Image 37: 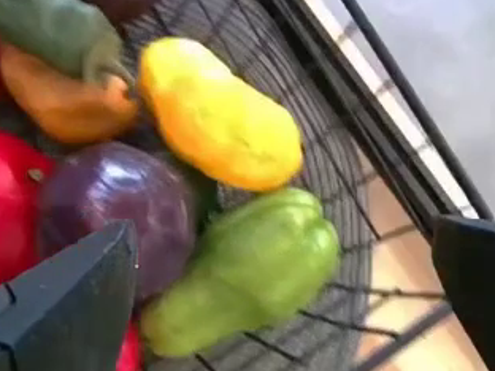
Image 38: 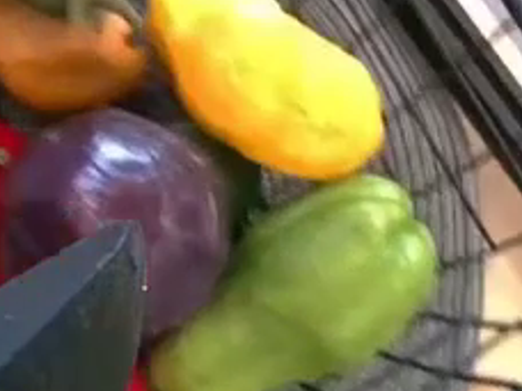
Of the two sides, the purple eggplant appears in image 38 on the left.
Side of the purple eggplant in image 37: left.
